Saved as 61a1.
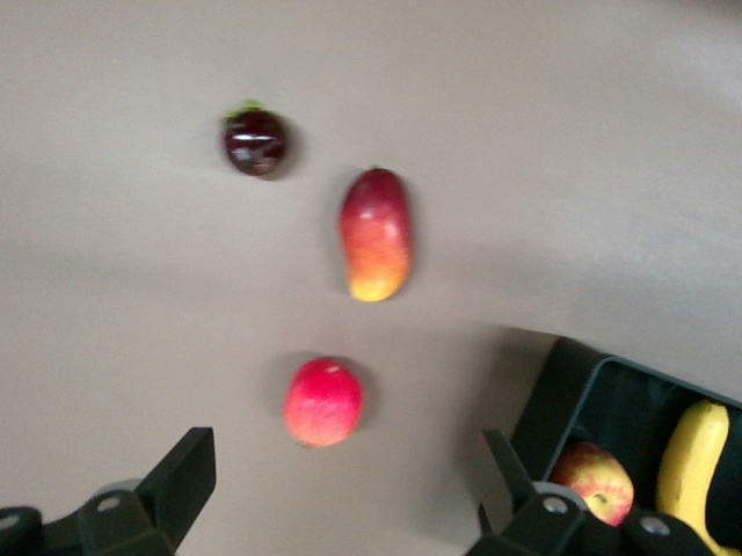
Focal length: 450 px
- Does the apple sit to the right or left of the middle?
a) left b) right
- b
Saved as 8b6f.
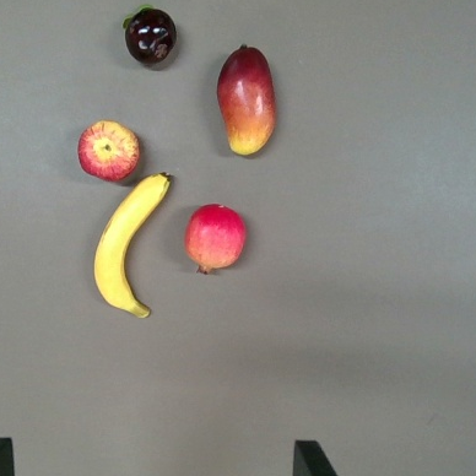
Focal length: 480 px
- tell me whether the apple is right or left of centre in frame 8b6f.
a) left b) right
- a
